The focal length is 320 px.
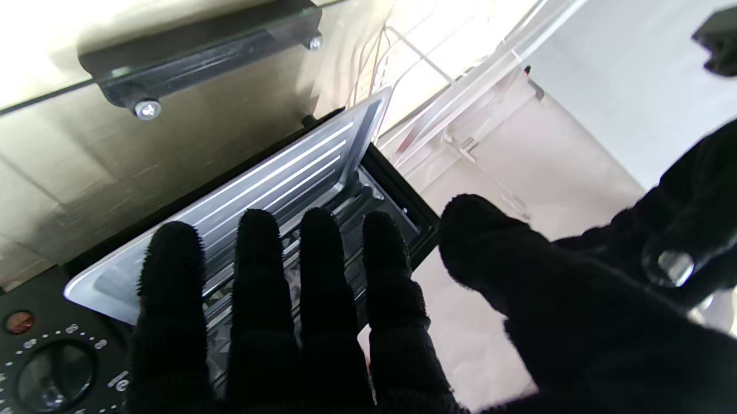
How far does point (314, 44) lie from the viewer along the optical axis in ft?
0.61

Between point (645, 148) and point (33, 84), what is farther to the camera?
point (645, 148)

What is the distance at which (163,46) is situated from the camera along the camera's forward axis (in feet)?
0.46

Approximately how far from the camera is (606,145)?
950 millimetres

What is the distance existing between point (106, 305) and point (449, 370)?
622 mm

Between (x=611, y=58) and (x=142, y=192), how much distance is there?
1.16 meters

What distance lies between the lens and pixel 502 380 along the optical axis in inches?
25.60

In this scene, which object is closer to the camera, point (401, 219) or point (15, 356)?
point (15, 356)

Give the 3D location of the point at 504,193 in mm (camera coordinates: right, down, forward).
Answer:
(386, -33, 809)

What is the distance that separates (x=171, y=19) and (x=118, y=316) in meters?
0.16

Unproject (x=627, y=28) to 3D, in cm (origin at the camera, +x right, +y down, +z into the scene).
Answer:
(72.9, -47.6, 82.7)

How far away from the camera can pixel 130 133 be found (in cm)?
18.6

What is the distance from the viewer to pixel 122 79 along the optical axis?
0.13 meters

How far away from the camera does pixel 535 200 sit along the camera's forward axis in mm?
820

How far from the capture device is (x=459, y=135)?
83.8 cm

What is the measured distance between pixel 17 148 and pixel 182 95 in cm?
8.1

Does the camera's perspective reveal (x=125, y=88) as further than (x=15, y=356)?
No

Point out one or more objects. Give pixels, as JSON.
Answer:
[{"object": "tray", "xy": [242, 202]}]
